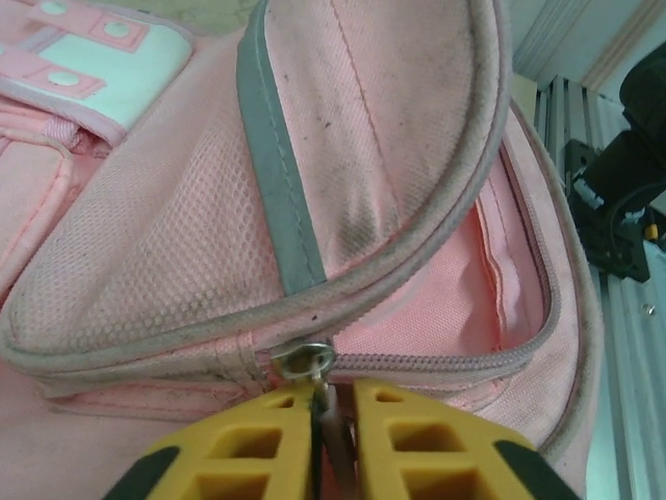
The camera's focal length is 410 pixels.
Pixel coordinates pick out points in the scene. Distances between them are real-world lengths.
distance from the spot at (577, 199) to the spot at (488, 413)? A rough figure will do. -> Roughly 35 cm
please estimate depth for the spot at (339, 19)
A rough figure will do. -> Roughly 12 cm
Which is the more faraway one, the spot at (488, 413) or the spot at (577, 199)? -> The spot at (577, 199)
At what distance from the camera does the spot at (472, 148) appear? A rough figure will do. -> Roughly 9 cm
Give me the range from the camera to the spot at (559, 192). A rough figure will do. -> Roughly 15 cm
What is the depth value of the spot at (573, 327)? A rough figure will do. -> Roughly 13 cm
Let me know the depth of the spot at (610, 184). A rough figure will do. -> Roughly 36 cm
